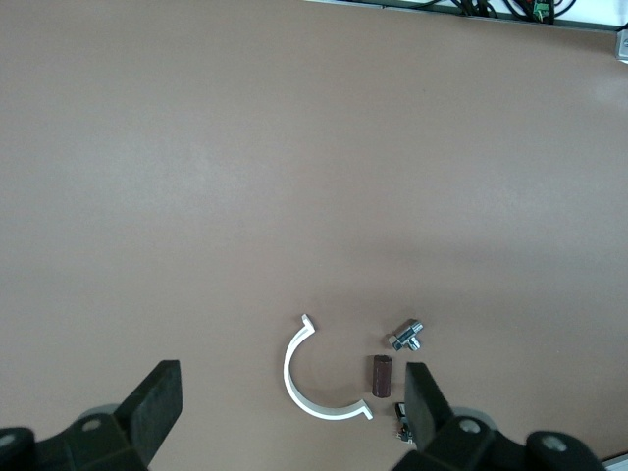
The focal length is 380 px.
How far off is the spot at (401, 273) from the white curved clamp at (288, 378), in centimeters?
The distance is about 24.6 cm.
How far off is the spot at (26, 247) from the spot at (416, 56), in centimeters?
The distance is about 67.7 cm.
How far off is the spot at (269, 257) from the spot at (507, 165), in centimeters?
The distance is about 41.1 cm.
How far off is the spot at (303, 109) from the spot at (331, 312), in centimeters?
The distance is about 32.4 cm.
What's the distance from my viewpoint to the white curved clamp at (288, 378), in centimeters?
60.4 cm.
